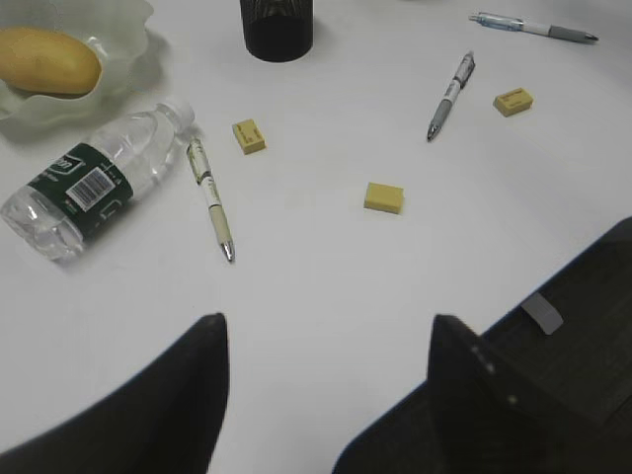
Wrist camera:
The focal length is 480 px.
Input: need distance the point at [581, 456] to the point at [403, 343]
Options: 1027 mm | 158 mm | 550 mm | 294 mm
Output: 294 mm
Input: Compute the depth of the point at [267, 26] in camera coordinates.
Options: 1033 mm | 506 mm
Output: 506 mm
Input: What's the camera's distance to the point at [433, 355]?
Options: 114 mm | 25 mm | 53 mm
Output: 114 mm
Input: Which is closer to the camera if you compare the point at [514, 356] and the point at [204, 24]?
Options: the point at [204, 24] | the point at [514, 356]
Output: the point at [204, 24]
Input: the point at [403, 343] vs the point at [612, 346], which is further away
Options: the point at [403, 343] | the point at [612, 346]
Output: the point at [612, 346]
Input: Estimate how far the point at [514, 356] lies from the point at [267, 26] in the physical scene.
Options: 1390 mm | 859 mm
Output: 859 mm
Input: How long would a straight line from the point at [612, 346] to the point at [204, 24] be?
Options: 576 mm | 1019 mm | 1803 mm
Output: 1019 mm
Input: distance from camera to the point at [581, 456]?
Options: 171 mm | 104 mm | 64 mm | 39 mm
Output: 64 mm
